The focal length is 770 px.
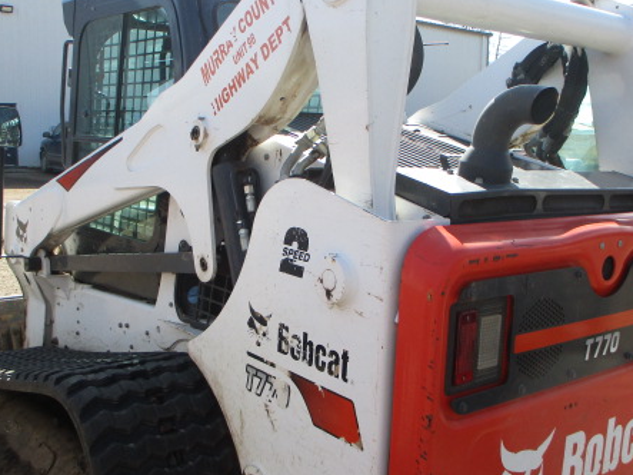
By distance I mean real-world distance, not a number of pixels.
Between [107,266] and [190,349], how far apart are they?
83 cm

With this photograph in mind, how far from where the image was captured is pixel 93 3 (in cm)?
337

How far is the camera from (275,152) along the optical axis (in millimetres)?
2411

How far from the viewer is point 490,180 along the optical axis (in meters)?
2.14

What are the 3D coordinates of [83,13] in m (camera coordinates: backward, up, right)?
(-3.44, 0.99, -1.03)

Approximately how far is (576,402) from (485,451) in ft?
1.25

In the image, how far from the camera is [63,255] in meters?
3.38

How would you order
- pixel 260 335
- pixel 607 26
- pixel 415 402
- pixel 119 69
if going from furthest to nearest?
pixel 119 69 → pixel 607 26 → pixel 260 335 → pixel 415 402

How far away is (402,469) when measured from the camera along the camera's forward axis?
5.84 feet

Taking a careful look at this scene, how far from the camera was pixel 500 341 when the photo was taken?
1.90 m

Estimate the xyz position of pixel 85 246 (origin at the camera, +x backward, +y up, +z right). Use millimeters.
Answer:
(-3404, -41, -1019)

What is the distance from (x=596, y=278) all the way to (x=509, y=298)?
0.35 metres

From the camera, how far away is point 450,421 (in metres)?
1.79

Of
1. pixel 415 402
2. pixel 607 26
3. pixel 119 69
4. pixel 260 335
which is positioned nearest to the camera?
pixel 415 402

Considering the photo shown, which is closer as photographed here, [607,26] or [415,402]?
[415,402]

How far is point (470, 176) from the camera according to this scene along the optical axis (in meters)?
2.16

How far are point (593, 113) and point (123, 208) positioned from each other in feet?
5.90

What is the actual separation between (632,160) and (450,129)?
902mm

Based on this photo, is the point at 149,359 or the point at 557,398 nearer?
the point at 557,398

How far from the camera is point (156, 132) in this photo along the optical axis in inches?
103

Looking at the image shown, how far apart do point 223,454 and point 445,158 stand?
3.92ft

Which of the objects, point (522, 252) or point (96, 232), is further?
point (96, 232)

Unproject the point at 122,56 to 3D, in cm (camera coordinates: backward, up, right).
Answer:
(-327, 76, -82)
